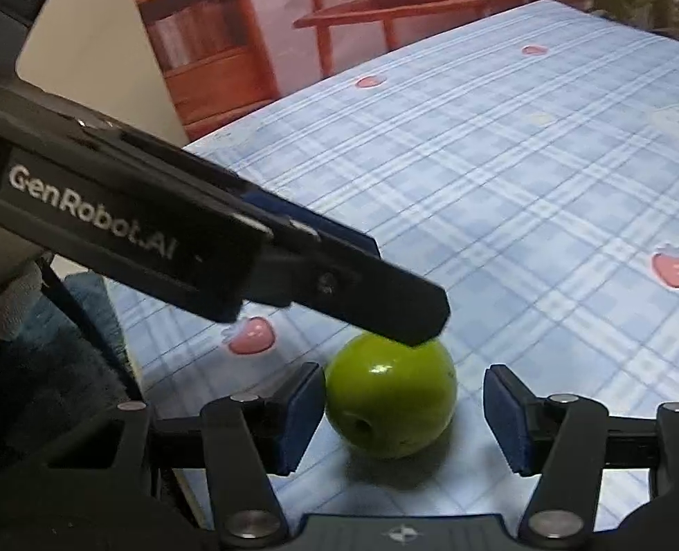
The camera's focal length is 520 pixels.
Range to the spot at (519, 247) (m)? Approximately 0.244 m.
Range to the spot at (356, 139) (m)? Approximately 0.364 m.
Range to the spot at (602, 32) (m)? Approximately 0.442 m.
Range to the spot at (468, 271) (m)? Approximately 0.241 m.
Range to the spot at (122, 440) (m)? Approximately 0.078 m.
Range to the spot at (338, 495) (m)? Approximately 0.176 m.
